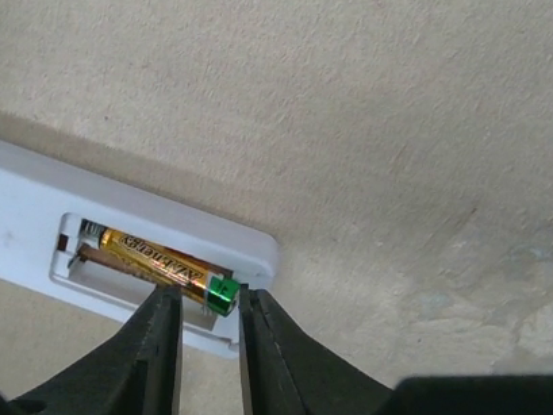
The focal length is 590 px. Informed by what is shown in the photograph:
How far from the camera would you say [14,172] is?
0.508 ft

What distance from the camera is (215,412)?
0.685ft

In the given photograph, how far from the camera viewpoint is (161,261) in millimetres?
165

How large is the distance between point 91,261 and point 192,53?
0.223ft

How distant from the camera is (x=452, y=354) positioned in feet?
0.649

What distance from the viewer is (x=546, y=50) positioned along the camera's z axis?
162 millimetres

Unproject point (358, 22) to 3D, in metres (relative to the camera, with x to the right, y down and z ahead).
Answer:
(0.022, -0.050, 0.160)

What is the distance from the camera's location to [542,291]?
0.619ft

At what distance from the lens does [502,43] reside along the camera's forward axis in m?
0.162

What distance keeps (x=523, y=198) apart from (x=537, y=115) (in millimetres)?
24

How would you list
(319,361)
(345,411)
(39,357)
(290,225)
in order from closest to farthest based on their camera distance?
(345,411) → (319,361) → (290,225) → (39,357)

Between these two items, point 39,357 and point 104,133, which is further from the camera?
point 39,357

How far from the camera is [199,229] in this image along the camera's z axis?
0.549 ft

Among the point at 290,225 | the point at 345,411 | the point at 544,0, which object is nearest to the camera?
the point at 345,411

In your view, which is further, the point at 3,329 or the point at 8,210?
the point at 3,329

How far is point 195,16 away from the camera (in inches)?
6.27

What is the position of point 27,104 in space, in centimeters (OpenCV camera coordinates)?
(-7.5, -3.1, 16.8)

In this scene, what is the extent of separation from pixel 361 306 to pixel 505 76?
0.080 m

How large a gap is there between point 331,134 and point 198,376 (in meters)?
0.096

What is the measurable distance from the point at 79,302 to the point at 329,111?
92 millimetres

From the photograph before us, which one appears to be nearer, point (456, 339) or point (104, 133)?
point (104, 133)

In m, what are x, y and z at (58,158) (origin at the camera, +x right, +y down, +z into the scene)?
(-0.067, -0.015, 0.175)

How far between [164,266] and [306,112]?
0.060m
